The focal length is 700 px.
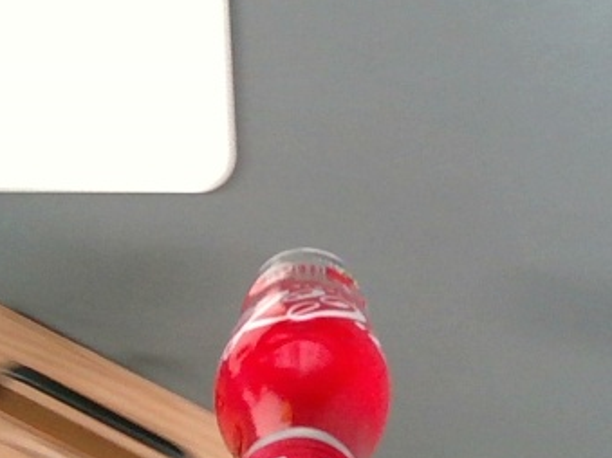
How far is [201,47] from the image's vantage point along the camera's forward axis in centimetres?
55.6

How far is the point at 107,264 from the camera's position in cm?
60.4

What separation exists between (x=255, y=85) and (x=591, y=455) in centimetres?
44.4

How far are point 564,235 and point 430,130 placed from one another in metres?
0.142

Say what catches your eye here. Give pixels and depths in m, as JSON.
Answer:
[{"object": "coke bottle", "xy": [302, 370], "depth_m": 0.174}]

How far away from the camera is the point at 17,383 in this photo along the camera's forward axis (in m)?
0.527

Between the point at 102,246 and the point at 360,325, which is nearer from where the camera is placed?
the point at 360,325

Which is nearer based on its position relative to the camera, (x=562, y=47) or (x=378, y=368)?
(x=378, y=368)

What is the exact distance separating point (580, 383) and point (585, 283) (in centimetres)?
9.3

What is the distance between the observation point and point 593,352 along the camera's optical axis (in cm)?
59.1

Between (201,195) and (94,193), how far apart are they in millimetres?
90

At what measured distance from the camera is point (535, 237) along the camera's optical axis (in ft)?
1.875

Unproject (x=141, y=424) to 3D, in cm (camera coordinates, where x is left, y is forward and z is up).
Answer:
(13.3, 56.2, -16.0)

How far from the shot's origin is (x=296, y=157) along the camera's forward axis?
1.875 ft

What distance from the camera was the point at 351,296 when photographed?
226 millimetres

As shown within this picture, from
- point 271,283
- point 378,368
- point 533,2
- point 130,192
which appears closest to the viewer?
point 378,368

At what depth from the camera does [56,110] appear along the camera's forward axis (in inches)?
22.68

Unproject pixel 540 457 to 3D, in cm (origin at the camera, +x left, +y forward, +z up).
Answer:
(-21.7, 61.9, -21.1)
